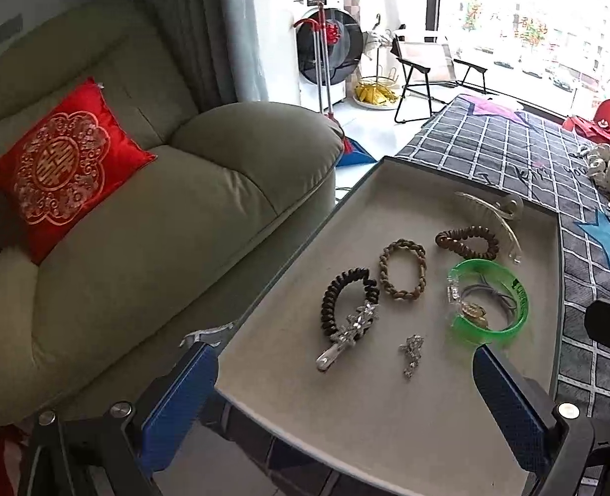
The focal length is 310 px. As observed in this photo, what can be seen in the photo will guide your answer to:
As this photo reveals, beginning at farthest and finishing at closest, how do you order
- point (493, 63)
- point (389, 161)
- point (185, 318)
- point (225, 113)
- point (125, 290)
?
point (493, 63) → point (225, 113) → point (185, 318) → point (125, 290) → point (389, 161)

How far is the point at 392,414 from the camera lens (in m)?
0.17

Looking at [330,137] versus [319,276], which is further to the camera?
[330,137]

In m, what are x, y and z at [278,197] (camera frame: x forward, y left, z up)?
(0.540, 0.048, 0.090)

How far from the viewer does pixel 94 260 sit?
461mm

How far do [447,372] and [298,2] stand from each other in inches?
67.89

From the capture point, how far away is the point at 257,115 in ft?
2.12

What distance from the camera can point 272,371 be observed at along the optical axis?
0.20 meters

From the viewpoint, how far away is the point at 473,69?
1413mm

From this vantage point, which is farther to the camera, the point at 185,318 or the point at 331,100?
the point at 331,100

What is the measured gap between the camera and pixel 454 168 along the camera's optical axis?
0.36m

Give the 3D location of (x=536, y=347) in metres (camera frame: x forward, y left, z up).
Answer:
(0.180, -0.177, -0.077)

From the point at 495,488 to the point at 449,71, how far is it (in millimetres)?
1966

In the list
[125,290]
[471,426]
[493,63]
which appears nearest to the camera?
[471,426]

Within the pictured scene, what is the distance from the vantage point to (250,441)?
0.18 m

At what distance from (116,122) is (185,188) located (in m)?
0.40

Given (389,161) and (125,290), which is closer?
(389,161)

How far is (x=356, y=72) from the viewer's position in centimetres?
191.7

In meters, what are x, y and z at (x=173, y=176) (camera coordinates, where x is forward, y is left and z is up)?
(0.582, 0.275, 0.147)

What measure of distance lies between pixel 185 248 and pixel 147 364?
0.23 m

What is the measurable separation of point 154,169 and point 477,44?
2173 millimetres

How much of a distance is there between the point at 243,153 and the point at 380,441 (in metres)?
0.54

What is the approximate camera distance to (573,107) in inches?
53.99
